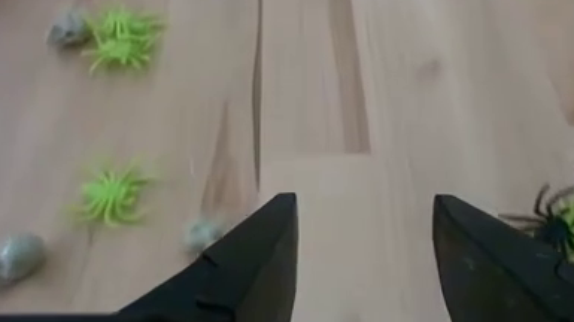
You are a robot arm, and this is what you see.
From the camera's perspective, should a hand pushing the green spider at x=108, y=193 sideways away from the gripper start on its left or right side?

right

Would the green spider mostly fit inside a crop of the image's left half?

yes

